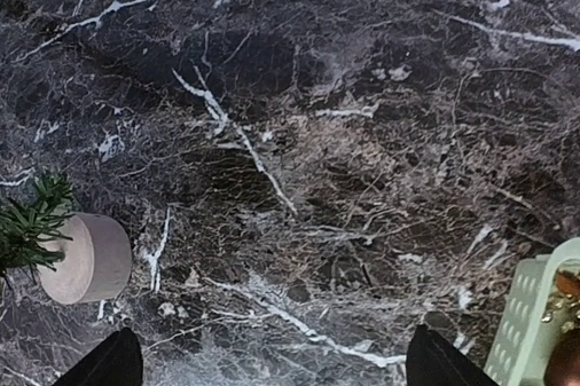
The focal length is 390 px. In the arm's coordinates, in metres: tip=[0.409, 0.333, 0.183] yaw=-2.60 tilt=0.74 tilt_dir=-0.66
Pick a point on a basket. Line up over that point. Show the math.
Basket: pixel (526, 339)
Where the gripper would land: (354, 289)
Error right in the picture: about 0.094 m
Error up in the picture: about -0.020 m
Picture right, in the arm's axes = (cos(yaw), sin(yaw)) = (cos(-2.60), sin(-2.60)) = (-0.857, -0.516)
Picture up, in the arm's axes = (-sin(yaw), cos(yaw)) = (0.516, -0.857)
Move = error right * picture right + error up * picture up = 0.094 * (-0.857, -0.516) + (-0.020) * (0.516, -0.857) = (-0.091, -0.031) m
Target = tip + move = (0.409, 0.333) + (-0.091, -0.031) = (0.318, 0.302) m
Distance to move = sqrt((-0.091)^2 + (-0.031)^2) = 0.096 m
Lined up before the move (within 0.02 m)? 0.096 >= 0.02, so no
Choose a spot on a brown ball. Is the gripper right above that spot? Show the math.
Brown ball: pixel (579, 368)
Where the gripper would land: (354, 289)
Error right in the picture: about 0.145 m
Error up in the picture: about -0.054 m
Picture right, in the arm's axes = (cos(yaw), sin(yaw)) = (cos(-2.60), sin(-2.60)) = (-0.857, -0.516)
Picture up, in the arm's axes = (-sin(yaw), cos(yaw)) = (0.516, -0.857)
Move = error right * picture right + error up * picture up = 0.145 * (-0.857, -0.516) + (-0.054) * (0.516, -0.857) = (-0.152, -0.029) m
Target = tip + move = (0.409, 0.333) + (-0.152, -0.029) = (0.257, 0.304) m
Distance to move = sqrt((-0.152)^2 + (-0.029)^2) = 0.155 m
Lined up (within 0.02 m)? 0.155 >= 0.02, so no
